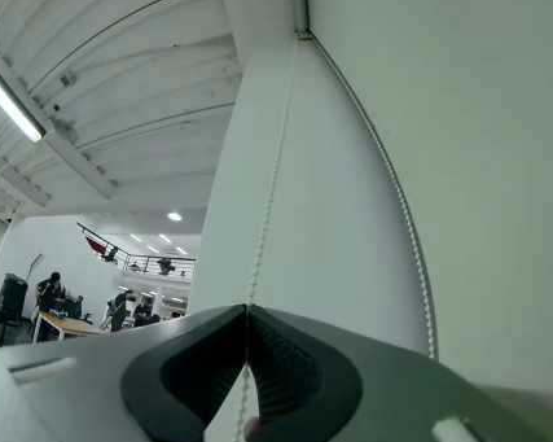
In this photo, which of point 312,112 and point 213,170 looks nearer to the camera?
point 312,112

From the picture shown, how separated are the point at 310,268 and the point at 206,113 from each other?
1.300 meters

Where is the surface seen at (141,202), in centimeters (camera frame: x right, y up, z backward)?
(-132.8, 17.7, -165.2)

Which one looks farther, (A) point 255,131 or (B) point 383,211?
(A) point 255,131

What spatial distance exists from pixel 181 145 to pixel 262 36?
3.448 feet

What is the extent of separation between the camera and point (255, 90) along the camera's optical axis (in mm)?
335

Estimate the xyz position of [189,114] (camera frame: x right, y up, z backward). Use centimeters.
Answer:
(-56.5, 71.4, -111.7)

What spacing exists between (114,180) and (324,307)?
2.342m

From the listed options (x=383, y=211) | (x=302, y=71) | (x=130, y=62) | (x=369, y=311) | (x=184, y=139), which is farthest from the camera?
(x=184, y=139)

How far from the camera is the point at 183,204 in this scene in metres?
1.650

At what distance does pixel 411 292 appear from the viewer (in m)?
0.144

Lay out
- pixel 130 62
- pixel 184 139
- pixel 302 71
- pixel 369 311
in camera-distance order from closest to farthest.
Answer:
1. pixel 369 311
2. pixel 302 71
3. pixel 130 62
4. pixel 184 139

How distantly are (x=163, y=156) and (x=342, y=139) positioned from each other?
161.5 centimetres

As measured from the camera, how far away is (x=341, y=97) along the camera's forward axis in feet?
0.939

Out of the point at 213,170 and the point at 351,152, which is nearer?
the point at 351,152

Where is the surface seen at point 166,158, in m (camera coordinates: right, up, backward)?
(-0.920, 0.529, -1.438)

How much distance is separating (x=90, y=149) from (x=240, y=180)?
2.043 m

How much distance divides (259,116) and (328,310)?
28.1cm

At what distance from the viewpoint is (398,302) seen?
143 millimetres

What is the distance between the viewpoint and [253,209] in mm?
199

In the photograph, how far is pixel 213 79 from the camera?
0.928 meters

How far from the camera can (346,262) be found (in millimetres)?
164

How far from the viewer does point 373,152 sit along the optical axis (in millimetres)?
220
